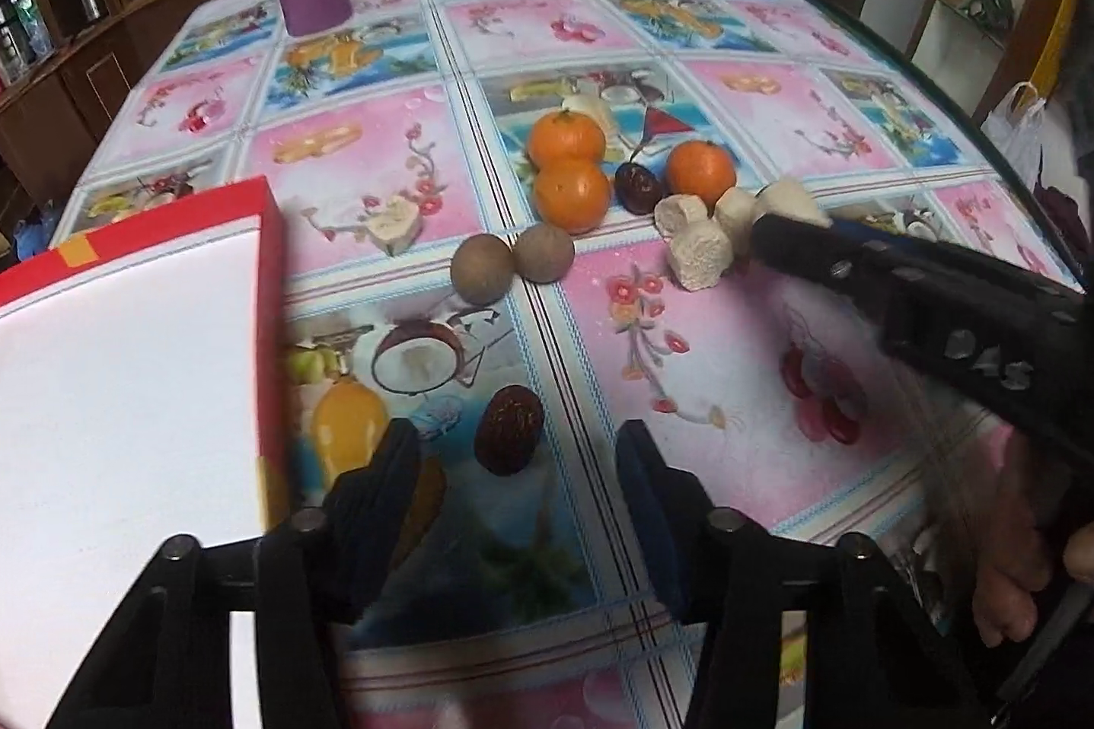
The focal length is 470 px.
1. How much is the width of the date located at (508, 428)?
0.020 m
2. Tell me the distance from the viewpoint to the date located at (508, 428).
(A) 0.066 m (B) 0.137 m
(B) 0.137 m
